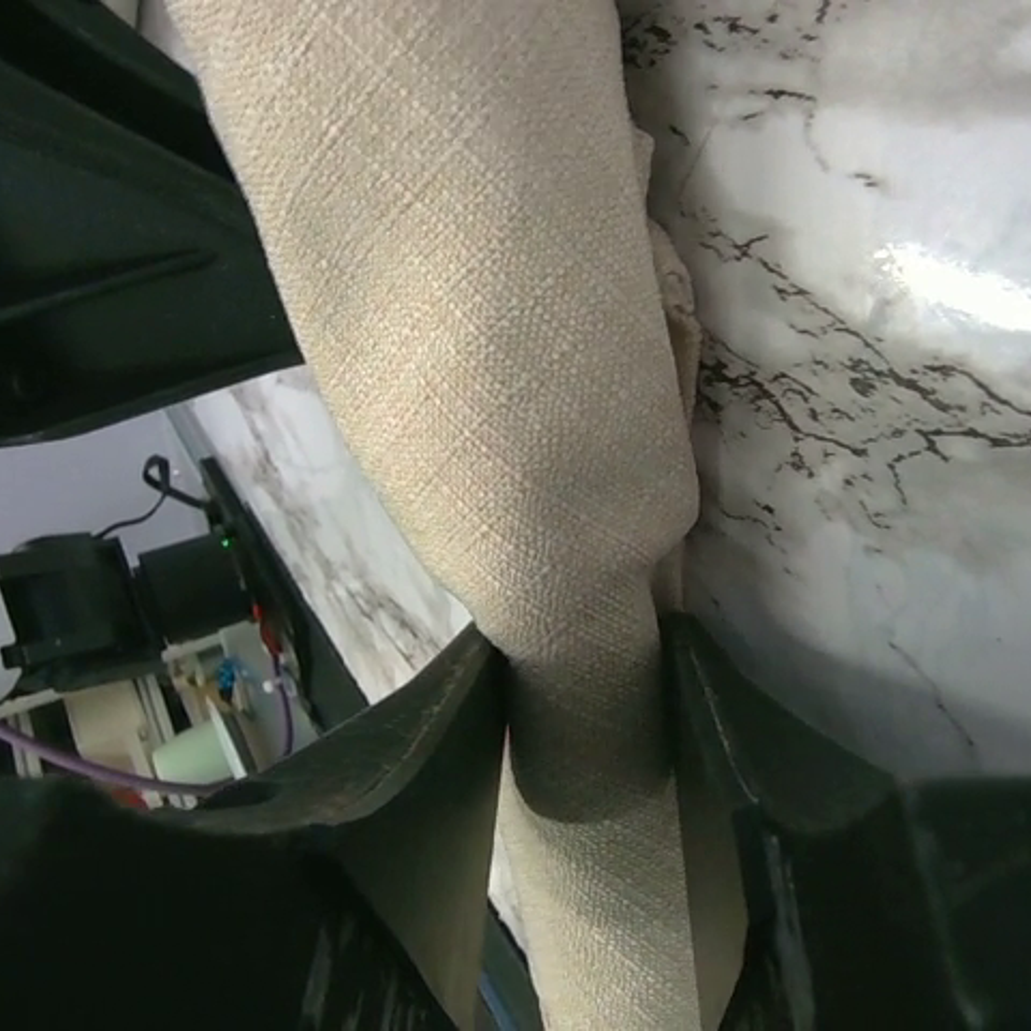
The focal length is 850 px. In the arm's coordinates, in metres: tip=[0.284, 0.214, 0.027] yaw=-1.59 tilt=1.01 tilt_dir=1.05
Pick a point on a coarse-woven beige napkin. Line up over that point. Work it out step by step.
Coarse-woven beige napkin: pixel (439, 160)
Where the gripper would land: (660, 603)
Offset right in the picture ≈ 0.007 m (as if seen from straight overhead; perspective puts the point's pixel left of the landing spot)
Offset up in the picture ≈ 0.078 m
Picture right, in the arm's axes = (cos(yaw), sin(yaw)) = (cos(-1.59), sin(-1.59)) = (-0.019, -1.000)
Picture up, in the arm's axes = (-sin(yaw), cos(yaw)) = (1.000, -0.019)
Move = offset right × picture right + offset up × picture up = 0.007 × (-0.019, -1.000) + 0.078 × (1.000, -0.019) = (0.078, -0.008) m
Goal = tip + move = (0.284, 0.214) + (0.078, -0.008) = (0.362, 0.206) m
Length of the move = √(0.078² + (-0.008)²) = 0.078 m
Lined up to begin with (within 0.02 m)? 0.078 ≥ 0.02, so no
